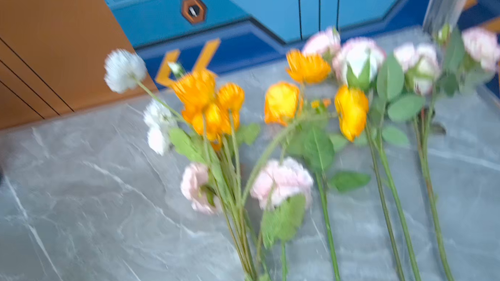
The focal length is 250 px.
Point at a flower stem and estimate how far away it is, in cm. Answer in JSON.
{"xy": [320, 174], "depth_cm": 31.9}
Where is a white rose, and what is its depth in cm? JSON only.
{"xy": [482, 47], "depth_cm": 33.5}
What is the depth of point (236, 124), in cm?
31.8
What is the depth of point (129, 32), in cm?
44.8
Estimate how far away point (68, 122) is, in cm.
50.7
